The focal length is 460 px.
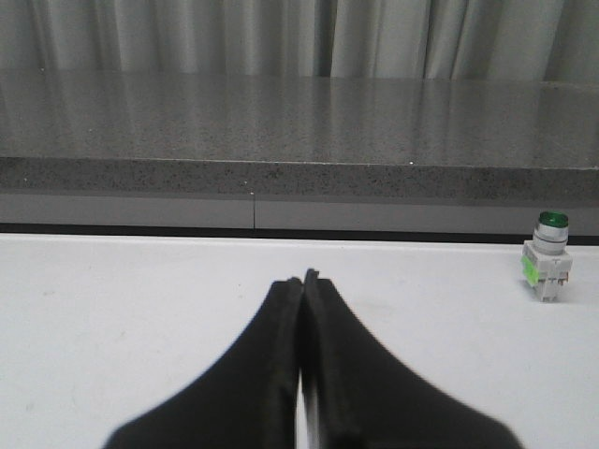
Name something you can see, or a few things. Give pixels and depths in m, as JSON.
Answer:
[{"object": "green-capped white push-button switch", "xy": [548, 268], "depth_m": 0.421}]

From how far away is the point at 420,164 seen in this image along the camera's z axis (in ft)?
1.638

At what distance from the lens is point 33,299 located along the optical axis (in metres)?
0.412

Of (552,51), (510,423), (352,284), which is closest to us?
(510,423)

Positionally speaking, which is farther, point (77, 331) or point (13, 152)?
point (13, 152)

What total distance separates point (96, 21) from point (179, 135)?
25.44 inches

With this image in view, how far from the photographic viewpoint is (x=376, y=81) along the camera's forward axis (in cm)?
101.4

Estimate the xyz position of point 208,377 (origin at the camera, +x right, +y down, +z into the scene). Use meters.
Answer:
(-0.014, 0.026, 0.069)

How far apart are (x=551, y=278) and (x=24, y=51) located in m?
1.127

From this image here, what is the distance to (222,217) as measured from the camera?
1.726 feet

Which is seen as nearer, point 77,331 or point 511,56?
point 77,331

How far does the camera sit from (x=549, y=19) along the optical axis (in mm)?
1033

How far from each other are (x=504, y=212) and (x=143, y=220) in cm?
40.6

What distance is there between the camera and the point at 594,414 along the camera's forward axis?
32.0cm

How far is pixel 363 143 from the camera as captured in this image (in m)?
0.566

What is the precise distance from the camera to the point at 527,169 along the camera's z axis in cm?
49.5

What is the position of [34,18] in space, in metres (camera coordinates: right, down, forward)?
(-0.592, -0.418, 1.037)

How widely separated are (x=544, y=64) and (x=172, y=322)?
104.4 cm
